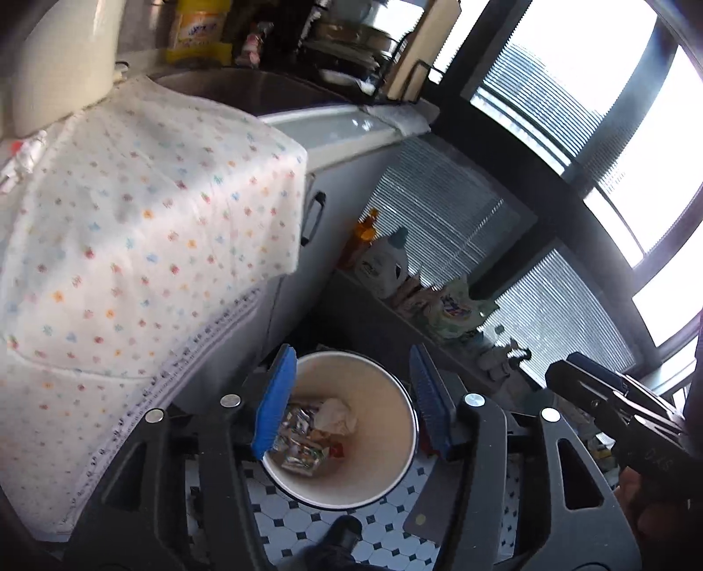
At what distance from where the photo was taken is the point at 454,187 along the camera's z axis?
0.705m

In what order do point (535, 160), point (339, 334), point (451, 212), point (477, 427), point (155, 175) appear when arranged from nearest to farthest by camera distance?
point (477, 427) → point (155, 175) → point (535, 160) → point (451, 212) → point (339, 334)

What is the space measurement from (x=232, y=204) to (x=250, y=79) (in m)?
0.495

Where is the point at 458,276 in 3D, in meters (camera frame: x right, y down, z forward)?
(0.361, -0.016, 0.867)

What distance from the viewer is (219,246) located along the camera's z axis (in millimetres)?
228

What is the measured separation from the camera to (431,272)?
0.904 metres

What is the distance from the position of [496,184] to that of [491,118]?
187 mm

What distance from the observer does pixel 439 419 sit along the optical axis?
0.249 ft

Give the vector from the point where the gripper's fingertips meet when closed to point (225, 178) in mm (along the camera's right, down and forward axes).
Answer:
(-105, -121, 67)

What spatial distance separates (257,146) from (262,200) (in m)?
0.057

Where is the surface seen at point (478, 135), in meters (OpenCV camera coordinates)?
(0.333, -0.384, 0.577)

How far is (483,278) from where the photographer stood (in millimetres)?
811

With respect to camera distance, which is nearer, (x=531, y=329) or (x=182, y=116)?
(x=182, y=116)

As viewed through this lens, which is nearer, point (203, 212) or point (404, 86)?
point (203, 212)

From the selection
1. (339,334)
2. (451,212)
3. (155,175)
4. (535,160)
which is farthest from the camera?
(339,334)

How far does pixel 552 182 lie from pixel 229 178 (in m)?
0.746

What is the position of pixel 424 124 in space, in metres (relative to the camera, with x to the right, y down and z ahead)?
(0.180, -0.384, 0.566)

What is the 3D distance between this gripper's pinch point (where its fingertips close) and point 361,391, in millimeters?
359

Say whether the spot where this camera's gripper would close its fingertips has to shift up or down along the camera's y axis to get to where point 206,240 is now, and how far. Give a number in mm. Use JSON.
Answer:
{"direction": "up", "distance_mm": 70}

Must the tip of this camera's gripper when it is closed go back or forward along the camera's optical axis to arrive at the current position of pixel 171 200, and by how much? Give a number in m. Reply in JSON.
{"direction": "forward", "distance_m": 0.031}

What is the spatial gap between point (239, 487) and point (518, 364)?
40.98 inches

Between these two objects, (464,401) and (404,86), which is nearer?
(464,401)

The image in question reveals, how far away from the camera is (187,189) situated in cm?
17.2

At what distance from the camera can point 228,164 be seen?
0.204m

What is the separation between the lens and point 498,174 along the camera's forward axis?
0.614 m

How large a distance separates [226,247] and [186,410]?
510mm

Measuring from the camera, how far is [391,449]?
387 millimetres
